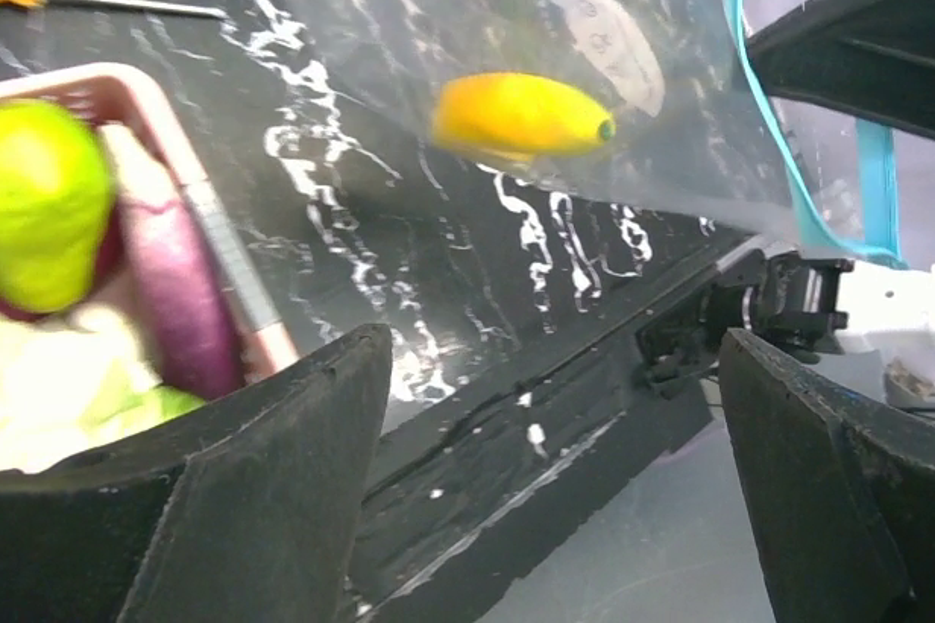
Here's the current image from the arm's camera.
Compared with the jaws, is the green pear @ x=8, y=190 on the left or the right? Tell me briefly. Answer: For the green pear @ x=8, y=190, it's left.
What is the remaining forward travel for the fingers to reach the green pear @ x=8, y=190? Tell me briefly. Answer: Roughly 102 millimetres ahead of the tips.
